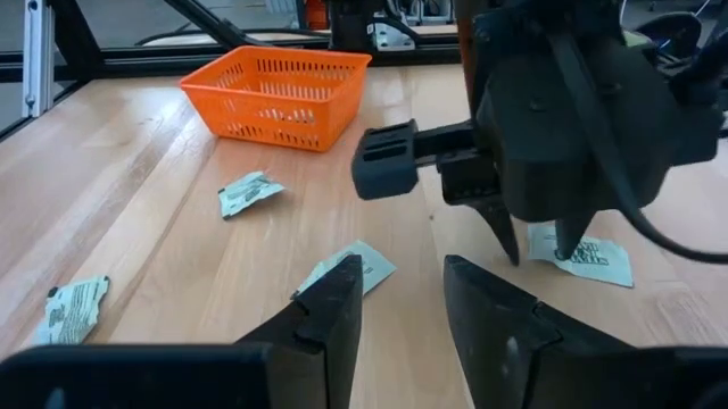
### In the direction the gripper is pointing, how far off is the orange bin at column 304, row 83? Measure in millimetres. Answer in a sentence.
Projected onto the approach axis, the distance from the fingertips to the orange bin at column 304, row 83 comes to 333mm.

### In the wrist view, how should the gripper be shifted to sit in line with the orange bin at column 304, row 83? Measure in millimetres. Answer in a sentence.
To face the orange bin at column 304, row 83 head-on, the hand should translate 79mm left and 40mm up.

